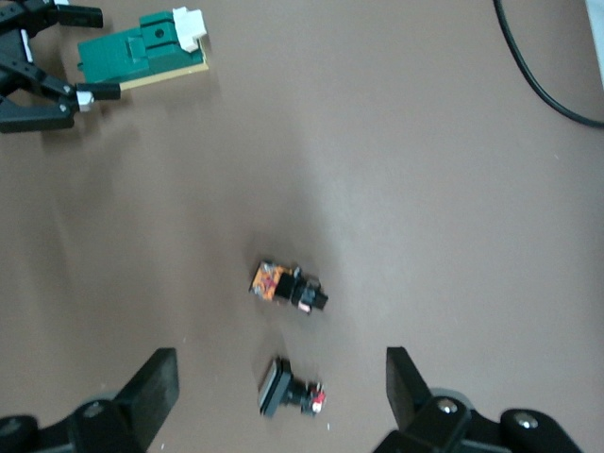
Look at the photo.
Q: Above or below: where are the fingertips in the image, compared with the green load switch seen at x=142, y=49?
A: Below
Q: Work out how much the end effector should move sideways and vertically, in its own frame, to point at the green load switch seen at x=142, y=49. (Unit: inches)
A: Left 5.8 in and up 8.4 in
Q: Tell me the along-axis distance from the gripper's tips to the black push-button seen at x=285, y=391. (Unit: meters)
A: 0.191 m
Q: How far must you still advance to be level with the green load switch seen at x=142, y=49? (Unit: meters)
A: 0.222 m
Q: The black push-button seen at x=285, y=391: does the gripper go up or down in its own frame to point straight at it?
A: Down
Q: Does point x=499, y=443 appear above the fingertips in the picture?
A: No
